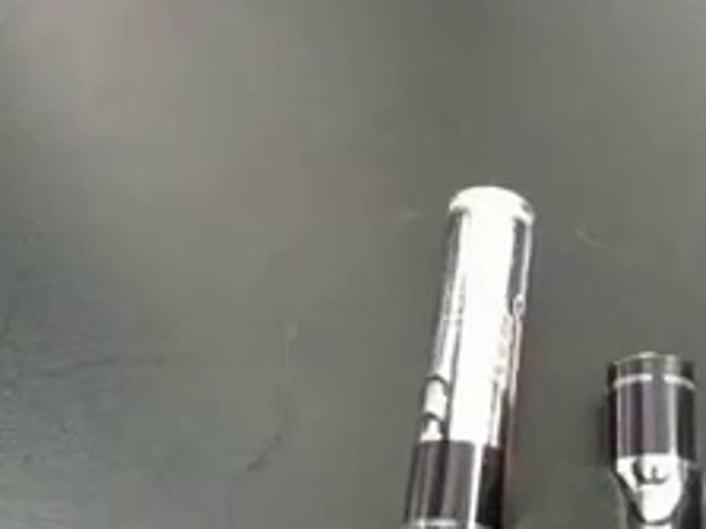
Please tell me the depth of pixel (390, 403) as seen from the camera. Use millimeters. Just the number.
113
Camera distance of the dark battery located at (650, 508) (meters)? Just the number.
0.098
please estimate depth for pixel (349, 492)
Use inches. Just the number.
4.2
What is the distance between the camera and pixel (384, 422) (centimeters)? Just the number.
11.2
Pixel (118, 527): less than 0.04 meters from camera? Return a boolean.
False
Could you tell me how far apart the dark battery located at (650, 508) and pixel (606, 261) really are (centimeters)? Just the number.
3.3
